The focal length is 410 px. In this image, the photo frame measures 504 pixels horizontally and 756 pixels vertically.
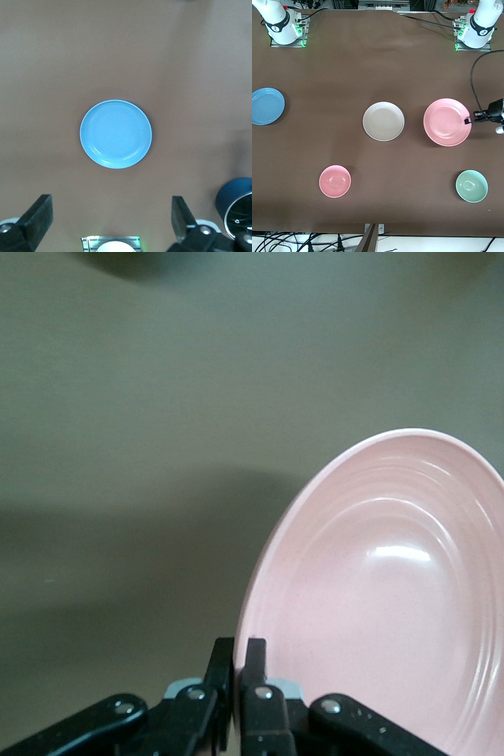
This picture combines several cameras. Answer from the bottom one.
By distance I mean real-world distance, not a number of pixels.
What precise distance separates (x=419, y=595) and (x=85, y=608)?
0.674 feet

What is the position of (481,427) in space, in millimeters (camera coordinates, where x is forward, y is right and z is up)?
(460, 265, 89)

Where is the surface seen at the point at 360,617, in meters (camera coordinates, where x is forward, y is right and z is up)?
(0.184, 0.050, -0.052)

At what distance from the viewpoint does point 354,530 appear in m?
0.181

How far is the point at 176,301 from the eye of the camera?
267 millimetres

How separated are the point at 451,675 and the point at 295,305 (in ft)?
0.898

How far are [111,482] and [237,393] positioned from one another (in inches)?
4.33

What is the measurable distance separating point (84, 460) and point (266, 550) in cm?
16.2

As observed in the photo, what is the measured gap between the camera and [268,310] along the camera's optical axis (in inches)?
11.87

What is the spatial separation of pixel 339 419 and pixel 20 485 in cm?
24.7

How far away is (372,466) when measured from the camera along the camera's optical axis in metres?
0.178

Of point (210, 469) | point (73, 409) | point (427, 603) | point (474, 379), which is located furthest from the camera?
point (474, 379)

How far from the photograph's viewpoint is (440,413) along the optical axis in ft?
1.377

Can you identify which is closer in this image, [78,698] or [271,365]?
[78,698]

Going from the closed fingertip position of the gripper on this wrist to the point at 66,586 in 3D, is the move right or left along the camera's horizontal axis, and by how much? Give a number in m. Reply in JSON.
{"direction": "left", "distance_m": 0.112}

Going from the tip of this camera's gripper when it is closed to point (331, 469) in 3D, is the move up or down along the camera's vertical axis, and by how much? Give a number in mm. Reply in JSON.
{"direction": "up", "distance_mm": 78}

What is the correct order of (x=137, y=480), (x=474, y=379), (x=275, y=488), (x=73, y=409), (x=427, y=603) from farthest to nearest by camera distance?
(x=474, y=379), (x=275, y=488), (x=137, y=480), (x=73, y=409), (x=427, y=603)

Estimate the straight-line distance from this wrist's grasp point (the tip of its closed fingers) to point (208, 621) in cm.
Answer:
15.8

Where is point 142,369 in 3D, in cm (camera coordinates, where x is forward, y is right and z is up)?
(26.3, -7.0, 8.6)

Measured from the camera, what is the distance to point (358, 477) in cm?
17.6

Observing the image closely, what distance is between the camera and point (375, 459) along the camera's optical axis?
0.577ft

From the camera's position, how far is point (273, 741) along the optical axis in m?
0.088

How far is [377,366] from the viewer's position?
1.199ft

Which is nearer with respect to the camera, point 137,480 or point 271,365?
point 137,480

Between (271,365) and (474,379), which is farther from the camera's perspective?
(474,379)

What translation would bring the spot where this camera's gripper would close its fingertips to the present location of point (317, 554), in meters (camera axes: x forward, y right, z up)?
(0.009, 0.033, 0.042)
